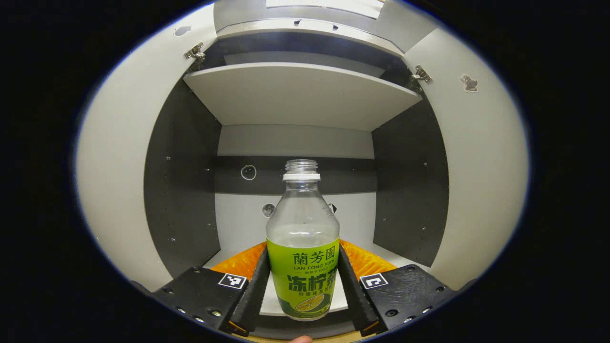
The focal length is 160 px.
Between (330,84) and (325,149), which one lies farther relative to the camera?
(325,149)

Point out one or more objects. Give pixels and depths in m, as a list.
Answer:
- bottle (302,243): 0.094 m

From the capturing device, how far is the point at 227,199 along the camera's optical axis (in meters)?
0.359

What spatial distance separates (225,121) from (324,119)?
0.916 ft

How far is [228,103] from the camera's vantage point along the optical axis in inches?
10.92

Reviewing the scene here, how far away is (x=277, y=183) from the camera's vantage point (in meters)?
0.386

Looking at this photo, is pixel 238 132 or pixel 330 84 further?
pixel 238 132

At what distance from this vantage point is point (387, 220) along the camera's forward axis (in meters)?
0.366

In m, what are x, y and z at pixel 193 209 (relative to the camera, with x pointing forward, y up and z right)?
(0.241, -0.081, -0.224)

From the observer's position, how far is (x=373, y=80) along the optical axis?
208 millimetres

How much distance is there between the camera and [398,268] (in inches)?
2.52

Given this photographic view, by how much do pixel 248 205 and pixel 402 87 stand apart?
481mm

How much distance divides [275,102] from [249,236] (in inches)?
15.10

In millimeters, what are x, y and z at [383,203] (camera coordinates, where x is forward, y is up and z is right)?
(395, -99, 229)

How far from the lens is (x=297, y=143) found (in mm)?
409

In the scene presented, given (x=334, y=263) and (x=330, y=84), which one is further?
(x=330, y=84)

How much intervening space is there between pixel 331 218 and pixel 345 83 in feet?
0.861

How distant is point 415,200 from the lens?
26.7cm
